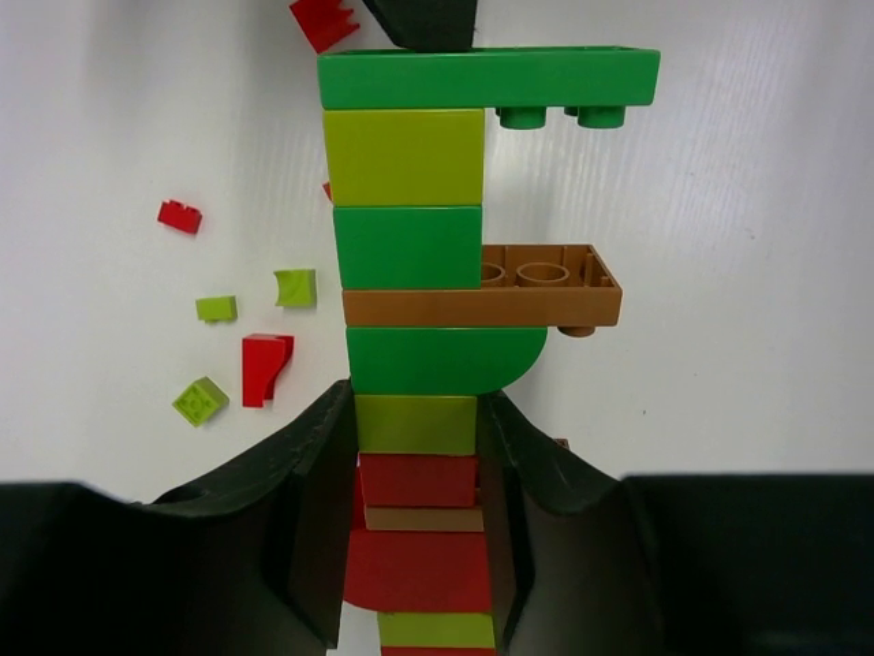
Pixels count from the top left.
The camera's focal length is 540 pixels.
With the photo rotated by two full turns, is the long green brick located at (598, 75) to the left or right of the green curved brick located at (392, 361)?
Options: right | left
right

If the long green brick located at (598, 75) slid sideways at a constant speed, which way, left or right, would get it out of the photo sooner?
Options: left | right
right

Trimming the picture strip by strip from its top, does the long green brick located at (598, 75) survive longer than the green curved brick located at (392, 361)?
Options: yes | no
no

